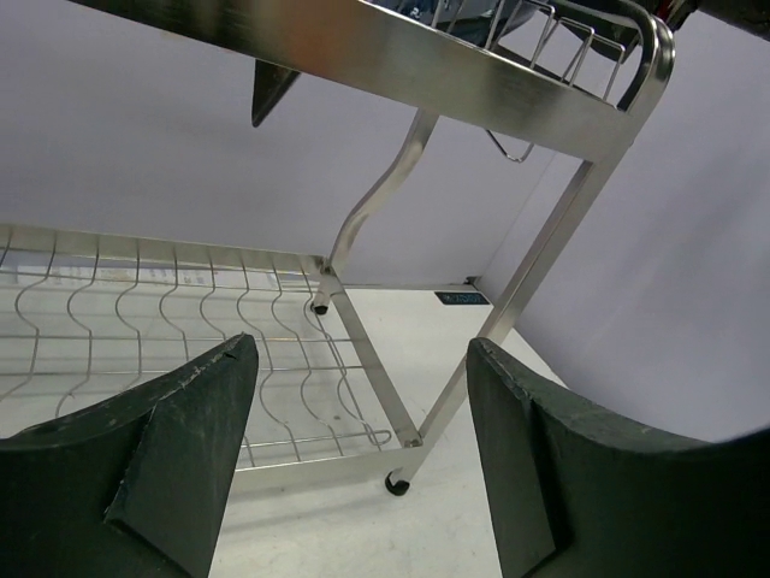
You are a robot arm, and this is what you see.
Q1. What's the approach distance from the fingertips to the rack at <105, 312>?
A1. 211 millimetres.

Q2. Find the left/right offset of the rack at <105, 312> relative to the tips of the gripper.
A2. Left: 279 millimetres.

